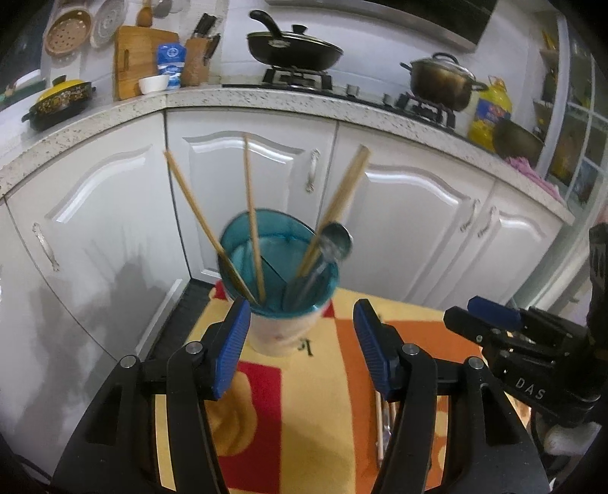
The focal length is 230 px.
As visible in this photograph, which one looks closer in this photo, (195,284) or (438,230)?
(438,230)

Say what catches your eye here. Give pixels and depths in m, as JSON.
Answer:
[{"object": "speckled counter", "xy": [266, 99], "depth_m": 0.417}, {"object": "metal spoon", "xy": [336, 239], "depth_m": 0.227}, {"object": "white floral utensil holder", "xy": [281, 331], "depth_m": 0.210}, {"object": "patterned mat", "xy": [323, 399], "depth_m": 0.234}]

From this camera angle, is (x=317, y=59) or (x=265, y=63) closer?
(x=317, y=59)

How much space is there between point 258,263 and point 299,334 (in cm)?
8.9

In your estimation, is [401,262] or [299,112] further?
[401,262]

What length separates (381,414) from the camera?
21.6 cm

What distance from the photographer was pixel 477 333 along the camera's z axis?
0.382ft

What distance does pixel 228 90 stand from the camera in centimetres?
40.9

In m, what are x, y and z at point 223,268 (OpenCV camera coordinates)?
(-0.070, 0.018, 0.206)

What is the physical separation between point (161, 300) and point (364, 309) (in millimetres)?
782

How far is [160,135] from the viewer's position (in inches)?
19.24

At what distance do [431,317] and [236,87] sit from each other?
0.641 meters

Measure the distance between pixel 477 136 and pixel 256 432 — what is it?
118.7 cm

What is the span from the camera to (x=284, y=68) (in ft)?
1.916

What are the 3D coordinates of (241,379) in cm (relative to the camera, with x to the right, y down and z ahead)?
(-7.0, 15.5, 24.1)

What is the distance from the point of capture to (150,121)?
0.427 meters

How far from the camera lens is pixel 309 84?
632 mm

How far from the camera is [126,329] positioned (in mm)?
496
